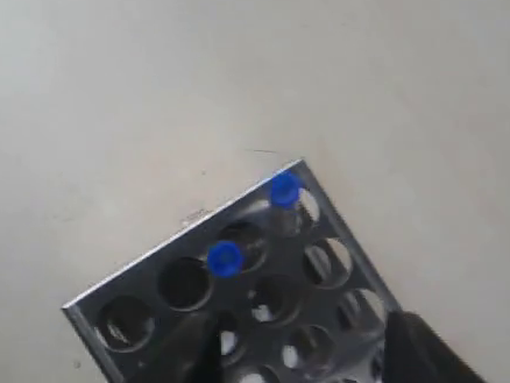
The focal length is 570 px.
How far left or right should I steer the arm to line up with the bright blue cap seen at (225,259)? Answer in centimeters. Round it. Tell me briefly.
My estimate is 3 centimetres left.
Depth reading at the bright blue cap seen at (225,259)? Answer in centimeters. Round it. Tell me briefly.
19 centimetres.
